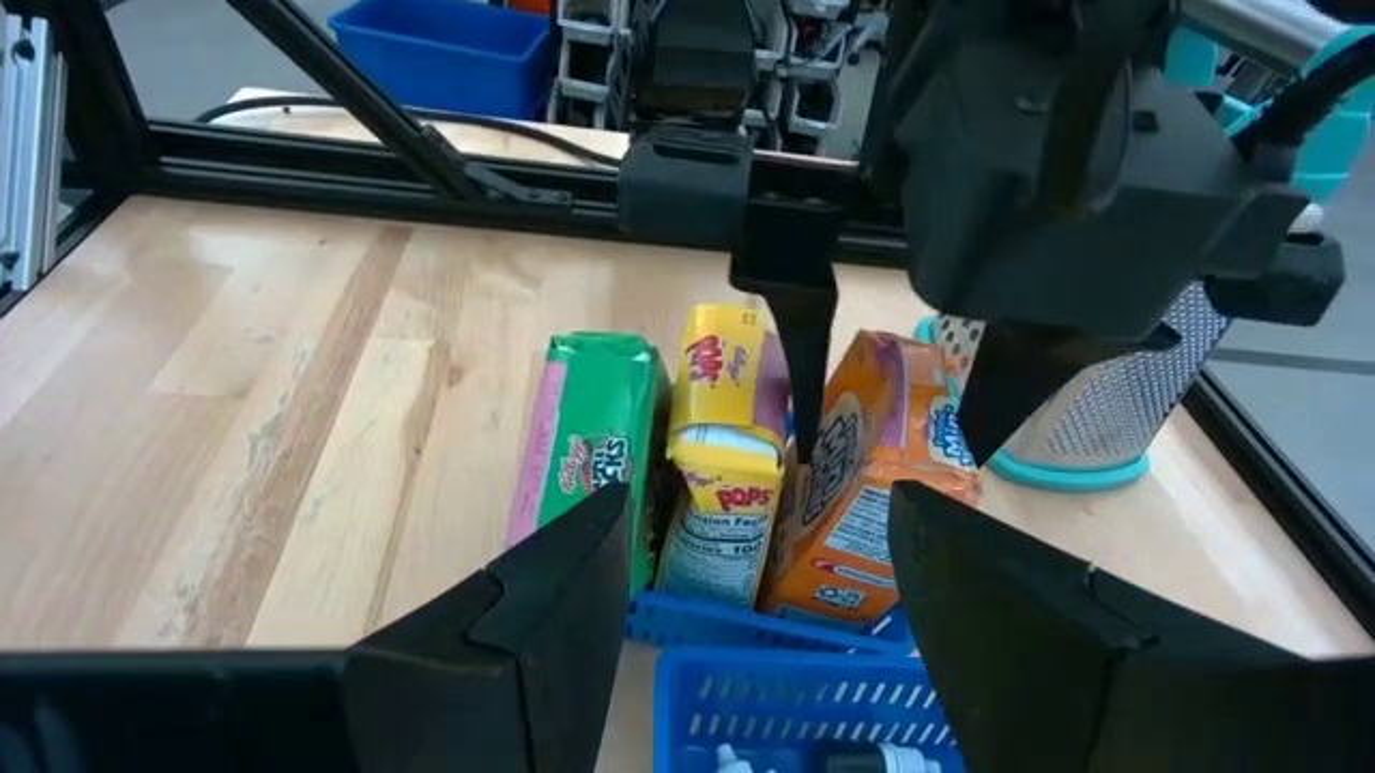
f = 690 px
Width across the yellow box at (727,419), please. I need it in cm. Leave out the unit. 3.5
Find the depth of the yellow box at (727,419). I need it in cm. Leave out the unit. 21.7
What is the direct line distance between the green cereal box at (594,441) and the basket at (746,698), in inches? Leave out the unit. 4.7
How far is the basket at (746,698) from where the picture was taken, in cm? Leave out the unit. 24.7
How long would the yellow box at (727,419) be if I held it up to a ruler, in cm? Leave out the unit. 10.7
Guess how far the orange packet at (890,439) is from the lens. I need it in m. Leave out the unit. 0.213
